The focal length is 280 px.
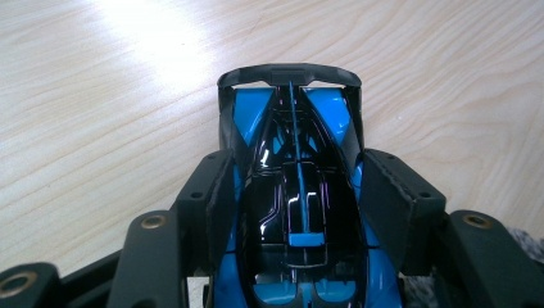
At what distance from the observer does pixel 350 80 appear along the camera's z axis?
124mm

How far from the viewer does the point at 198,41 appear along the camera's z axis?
0.662 ft

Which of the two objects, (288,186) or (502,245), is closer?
(502,245)

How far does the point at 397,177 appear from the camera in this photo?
0.08 metres

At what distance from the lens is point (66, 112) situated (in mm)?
160

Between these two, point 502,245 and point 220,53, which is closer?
point 502,245

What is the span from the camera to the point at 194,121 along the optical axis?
0.525ft

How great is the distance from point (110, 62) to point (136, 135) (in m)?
0.07

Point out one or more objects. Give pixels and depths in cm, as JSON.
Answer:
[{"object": "car", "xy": [295, 193], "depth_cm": 8.2}]

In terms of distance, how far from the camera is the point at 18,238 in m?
0.12

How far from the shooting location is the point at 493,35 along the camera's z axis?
0.22 meters

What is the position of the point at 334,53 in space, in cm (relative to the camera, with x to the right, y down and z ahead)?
(4.4, -7.3, 20.0)

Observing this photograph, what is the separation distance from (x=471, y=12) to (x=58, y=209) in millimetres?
329

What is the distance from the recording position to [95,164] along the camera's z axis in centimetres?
14.2

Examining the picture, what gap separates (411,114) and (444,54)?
0.07 m

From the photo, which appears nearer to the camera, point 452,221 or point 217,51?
point 452,221

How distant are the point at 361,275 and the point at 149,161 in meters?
0.12

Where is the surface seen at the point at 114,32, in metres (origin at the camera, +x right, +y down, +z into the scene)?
(-0.117, -0.090, 0.204)
